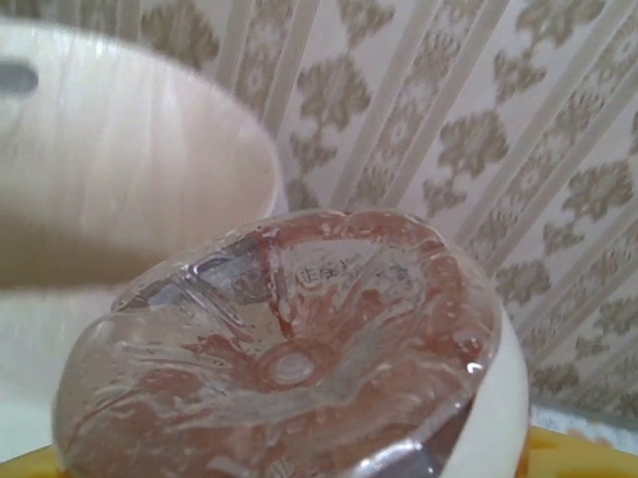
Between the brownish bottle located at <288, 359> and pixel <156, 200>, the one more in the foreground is the brownish bottle located at <288, 359>.
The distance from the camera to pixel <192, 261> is 9 centimeters.
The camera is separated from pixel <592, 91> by 44 centimeters.
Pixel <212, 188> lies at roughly 40 centimeters from the camera.
